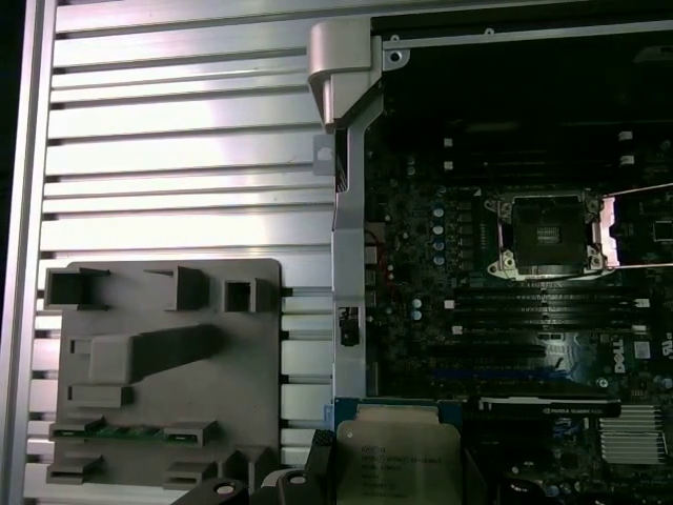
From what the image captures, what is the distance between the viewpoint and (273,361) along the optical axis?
37.7cm

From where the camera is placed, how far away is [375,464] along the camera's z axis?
0.13 m

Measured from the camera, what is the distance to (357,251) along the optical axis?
0.699 ft

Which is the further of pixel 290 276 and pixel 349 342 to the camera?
pixel 290 276

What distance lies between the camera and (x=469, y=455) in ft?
0.40

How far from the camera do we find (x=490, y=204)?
353 mm

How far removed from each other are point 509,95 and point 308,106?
0.624ft

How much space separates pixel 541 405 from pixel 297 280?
0.22 meters

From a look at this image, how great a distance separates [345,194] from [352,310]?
6.6 cm

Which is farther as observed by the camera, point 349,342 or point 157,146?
point 157,146

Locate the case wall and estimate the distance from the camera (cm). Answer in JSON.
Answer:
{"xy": [349, 242], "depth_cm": 21.4}

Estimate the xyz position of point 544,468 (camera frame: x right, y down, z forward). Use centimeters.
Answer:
(16.5, 16.8, 32.8)

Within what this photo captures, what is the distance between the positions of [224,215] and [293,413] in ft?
0.65

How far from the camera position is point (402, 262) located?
1.170 feet

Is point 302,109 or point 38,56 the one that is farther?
point 38,56

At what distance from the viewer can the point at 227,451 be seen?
37.2cm

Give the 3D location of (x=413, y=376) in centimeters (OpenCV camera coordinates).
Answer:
(6.4, 9.9, 34.7)

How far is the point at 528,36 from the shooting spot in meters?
0.21
